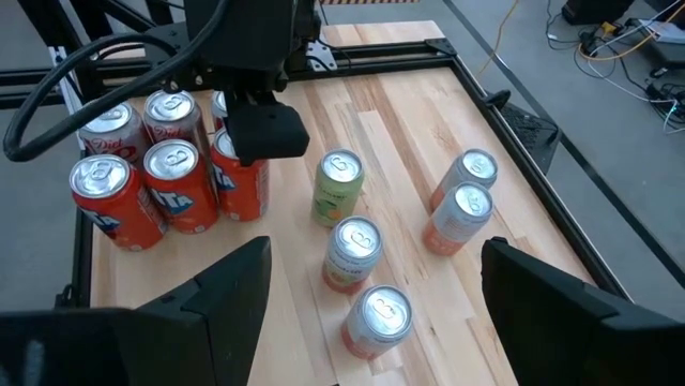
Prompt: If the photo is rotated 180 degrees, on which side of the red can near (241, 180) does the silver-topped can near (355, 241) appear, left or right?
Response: left

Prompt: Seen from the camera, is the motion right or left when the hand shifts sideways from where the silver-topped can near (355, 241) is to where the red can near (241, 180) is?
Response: left

